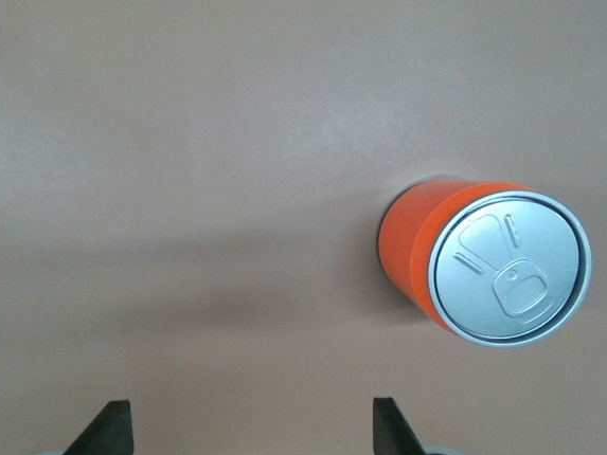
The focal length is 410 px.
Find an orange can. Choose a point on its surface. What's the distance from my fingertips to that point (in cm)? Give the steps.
Where the fingertips would meet: at (253, 404), depth ≈ 16.4 cm
Orange can: at (491, 256), depth ≈ 41.3 cm
Ahead = object depth − fingertip depth = 41.3 − 16.4 = 24.9 cm
Right of the fingertips ≈ 22.4 cm
Down from the fingertips ≈ -5.9 cm
Straight-line distance = √(ahead² + right² + down²) = √(24.9² + 22.4² + (-5.9)²) = 34.0 cm
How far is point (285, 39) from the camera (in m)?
0.561
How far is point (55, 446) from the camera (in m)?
0.714
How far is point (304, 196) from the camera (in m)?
0.605
